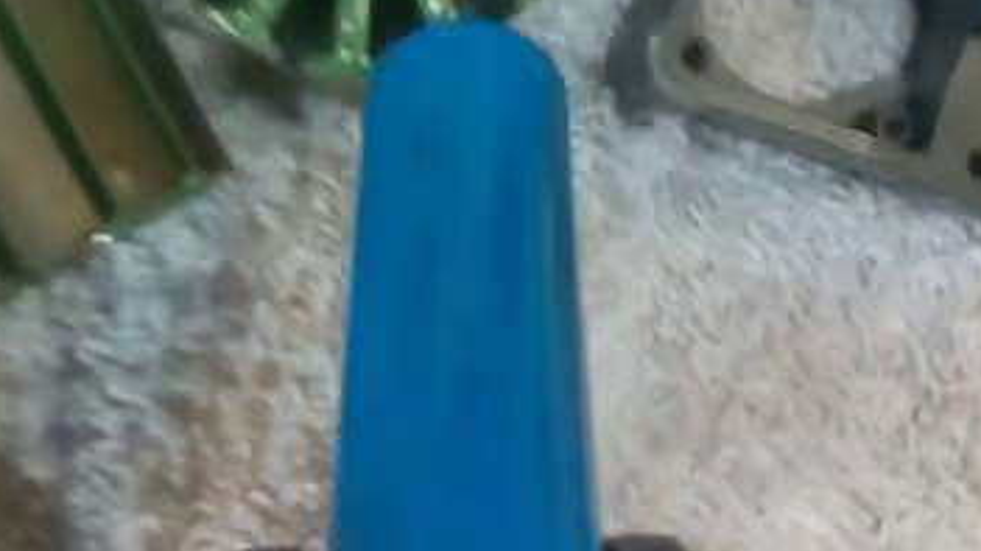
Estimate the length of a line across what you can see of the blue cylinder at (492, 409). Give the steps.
Real size ≈ 1.3 cm
Endpoints: (342, 409), (585, 409)
Apparent size = 585 − 342 = 243 px
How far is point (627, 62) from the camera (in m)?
0.175
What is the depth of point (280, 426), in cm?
17.8
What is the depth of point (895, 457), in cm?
18.0
